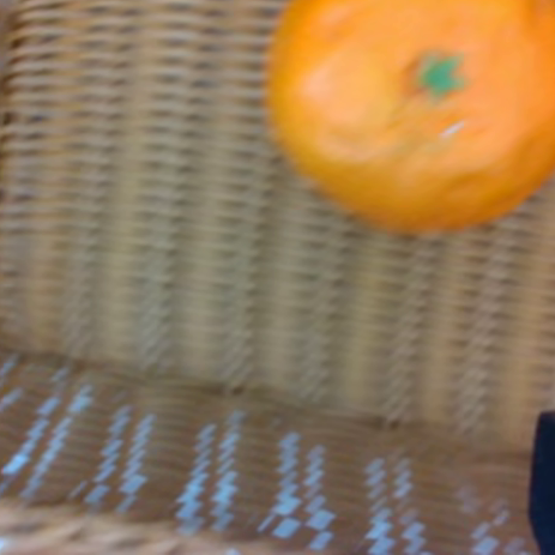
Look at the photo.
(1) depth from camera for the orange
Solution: 15.2 centimeters
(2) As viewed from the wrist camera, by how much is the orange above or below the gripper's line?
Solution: 5.0 centimeters up
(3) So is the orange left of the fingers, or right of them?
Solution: right
